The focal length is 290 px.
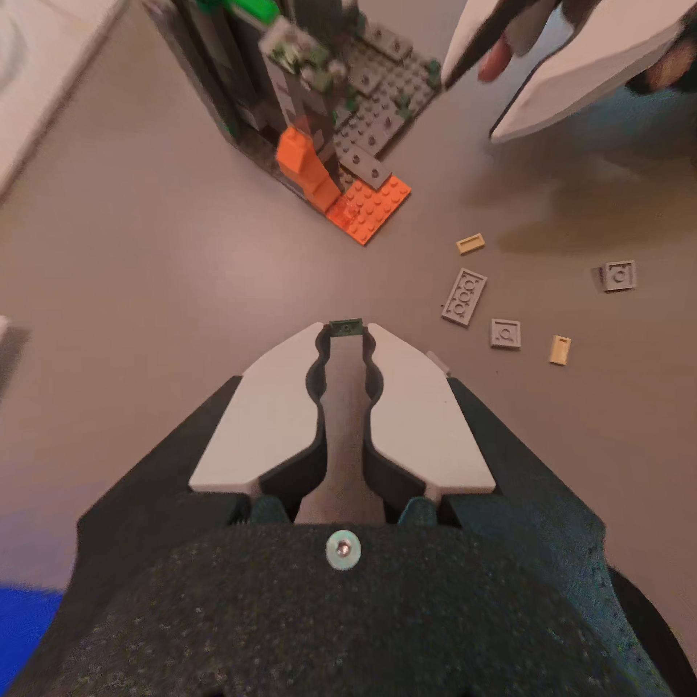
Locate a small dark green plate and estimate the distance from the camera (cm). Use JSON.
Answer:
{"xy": [345, 326], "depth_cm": 14.1}

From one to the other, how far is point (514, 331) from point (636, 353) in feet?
0.230

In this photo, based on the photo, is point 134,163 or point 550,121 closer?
point 550,121

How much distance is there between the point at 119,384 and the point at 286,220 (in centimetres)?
15.2

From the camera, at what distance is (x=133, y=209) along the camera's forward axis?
20.3 cm

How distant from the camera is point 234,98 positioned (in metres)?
0.181

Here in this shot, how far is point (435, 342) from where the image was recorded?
0.589 feet

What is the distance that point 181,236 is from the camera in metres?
0.199

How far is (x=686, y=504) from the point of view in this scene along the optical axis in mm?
158

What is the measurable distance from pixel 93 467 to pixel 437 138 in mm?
307

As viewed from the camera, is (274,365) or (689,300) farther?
(689,300)

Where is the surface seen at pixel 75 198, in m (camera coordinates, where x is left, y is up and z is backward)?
(0.193, 0.106, -0.207)

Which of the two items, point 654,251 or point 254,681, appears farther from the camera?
point 654,251

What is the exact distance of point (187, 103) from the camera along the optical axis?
210 millimetres

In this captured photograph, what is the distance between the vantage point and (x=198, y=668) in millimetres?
37

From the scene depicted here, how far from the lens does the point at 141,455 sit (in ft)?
0.599

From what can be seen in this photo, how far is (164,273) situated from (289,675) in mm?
217

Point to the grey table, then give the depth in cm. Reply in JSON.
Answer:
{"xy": [188, 264], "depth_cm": 19.6}

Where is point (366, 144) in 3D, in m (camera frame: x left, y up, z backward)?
(-0.012, 0.133, -0.191)
